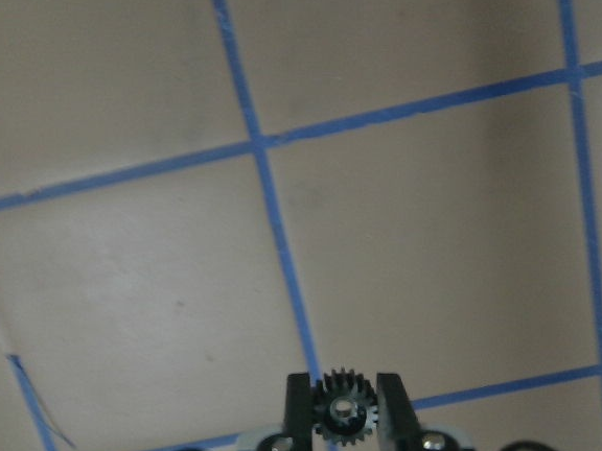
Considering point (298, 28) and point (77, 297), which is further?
point (77, 297)

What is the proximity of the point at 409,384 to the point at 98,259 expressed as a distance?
0.28 m

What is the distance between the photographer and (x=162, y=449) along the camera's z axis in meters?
0.43

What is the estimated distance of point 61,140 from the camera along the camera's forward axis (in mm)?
371

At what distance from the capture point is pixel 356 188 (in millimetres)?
373

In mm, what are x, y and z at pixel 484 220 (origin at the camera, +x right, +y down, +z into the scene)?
(142, -4, 376)

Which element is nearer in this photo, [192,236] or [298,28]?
[298,28]

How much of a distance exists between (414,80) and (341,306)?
0.18 meters

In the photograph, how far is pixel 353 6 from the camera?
1.130ft

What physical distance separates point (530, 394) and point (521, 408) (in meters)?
0.01

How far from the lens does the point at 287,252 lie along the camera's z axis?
1.266ft

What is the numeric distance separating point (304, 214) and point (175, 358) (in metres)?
0.17

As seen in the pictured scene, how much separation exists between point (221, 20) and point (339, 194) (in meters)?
0.15

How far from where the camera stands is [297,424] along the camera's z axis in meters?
0.12

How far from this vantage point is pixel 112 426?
1.396 ft

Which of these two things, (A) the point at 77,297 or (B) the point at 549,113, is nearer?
(B) the point at 549,113

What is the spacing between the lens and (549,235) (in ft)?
1.24

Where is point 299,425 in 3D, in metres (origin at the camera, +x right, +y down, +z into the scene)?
(0.000, 0.050, 0.122)

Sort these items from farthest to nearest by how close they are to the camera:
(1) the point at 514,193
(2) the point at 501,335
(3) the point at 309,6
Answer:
(2) the point at 501,335, (1) the point at 514,193, (3) the point at 309,6

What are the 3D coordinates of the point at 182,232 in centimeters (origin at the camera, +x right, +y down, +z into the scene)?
(-9.3, 0.5, 38.5)

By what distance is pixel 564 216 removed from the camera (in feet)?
1.23

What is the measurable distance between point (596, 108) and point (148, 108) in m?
0.33

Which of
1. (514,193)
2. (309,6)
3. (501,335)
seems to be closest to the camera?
(309,6)
